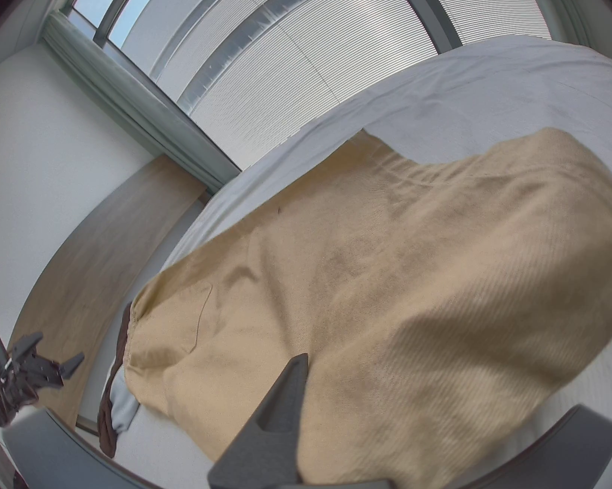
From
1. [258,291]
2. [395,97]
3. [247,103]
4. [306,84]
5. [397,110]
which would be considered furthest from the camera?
[247,103]

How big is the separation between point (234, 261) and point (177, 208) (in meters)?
1.082

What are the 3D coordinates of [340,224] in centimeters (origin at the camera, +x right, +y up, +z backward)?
(2.5, 1.5, -14.0)

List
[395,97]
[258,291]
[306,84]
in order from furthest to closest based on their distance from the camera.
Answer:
[306,84], [395,97], [258,291]

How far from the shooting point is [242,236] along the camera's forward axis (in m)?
0.223

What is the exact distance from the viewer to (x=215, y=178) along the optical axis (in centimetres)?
116.2

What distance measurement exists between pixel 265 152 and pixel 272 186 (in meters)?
0.856

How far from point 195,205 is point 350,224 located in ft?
4.118

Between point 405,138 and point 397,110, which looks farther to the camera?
point 397,110

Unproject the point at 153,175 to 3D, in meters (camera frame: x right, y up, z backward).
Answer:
(-0.908, 0.423, -0.950)

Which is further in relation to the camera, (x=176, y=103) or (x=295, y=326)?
(x=176, y=103)

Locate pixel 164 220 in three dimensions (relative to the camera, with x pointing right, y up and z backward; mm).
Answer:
(-777, 140, -928)

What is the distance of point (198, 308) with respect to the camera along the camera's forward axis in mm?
187

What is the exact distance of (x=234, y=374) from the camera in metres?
0.103

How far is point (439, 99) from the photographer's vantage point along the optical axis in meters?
0.208

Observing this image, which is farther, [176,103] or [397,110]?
[176,103]

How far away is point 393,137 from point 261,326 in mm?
248

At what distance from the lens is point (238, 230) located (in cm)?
22.5

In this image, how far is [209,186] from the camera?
1.203 meters

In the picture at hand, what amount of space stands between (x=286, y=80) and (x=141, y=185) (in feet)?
3.150

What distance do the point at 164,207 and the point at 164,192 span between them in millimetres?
109

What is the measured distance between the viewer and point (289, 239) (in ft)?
0.553

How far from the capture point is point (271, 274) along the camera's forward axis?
0.153 m
